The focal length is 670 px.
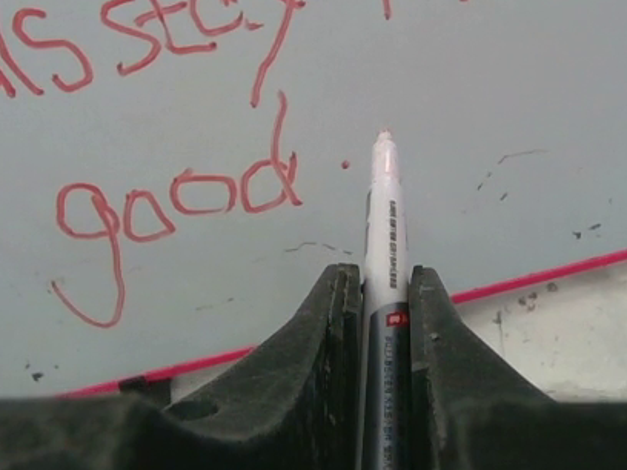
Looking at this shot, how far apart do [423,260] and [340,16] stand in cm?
12.7

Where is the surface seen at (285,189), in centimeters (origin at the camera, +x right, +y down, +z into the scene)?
(-1.2, -2.2, 32.1)

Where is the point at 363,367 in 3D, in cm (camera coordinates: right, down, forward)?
(0.9, 2.4, 12.1)

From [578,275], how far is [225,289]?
19.4cm

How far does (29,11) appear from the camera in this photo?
289 millimetres

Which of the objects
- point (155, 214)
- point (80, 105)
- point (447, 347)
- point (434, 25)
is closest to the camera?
point (447, 347)

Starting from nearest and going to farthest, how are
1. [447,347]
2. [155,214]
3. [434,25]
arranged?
[447,347] → [434,25] → [155,214]

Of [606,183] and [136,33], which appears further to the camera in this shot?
[606,183]

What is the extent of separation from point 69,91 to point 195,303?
0.117 metres

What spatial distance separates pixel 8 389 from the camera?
14.63 inches

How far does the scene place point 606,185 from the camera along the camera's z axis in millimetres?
317

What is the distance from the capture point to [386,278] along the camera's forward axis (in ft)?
0.463

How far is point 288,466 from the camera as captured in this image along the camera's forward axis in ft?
0.221

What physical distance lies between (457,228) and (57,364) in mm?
215

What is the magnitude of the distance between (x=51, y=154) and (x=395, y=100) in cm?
15.7

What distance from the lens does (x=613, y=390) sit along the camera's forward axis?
33.2 cm

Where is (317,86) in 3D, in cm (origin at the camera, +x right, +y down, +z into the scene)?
(0.2, -6.7, 29.9)

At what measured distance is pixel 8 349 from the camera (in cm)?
36.1

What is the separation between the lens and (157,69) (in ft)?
0.977

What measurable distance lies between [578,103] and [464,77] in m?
0.057

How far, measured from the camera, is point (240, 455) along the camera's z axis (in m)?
0.054

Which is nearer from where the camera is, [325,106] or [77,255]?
[325,106]

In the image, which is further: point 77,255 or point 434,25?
point 77,255
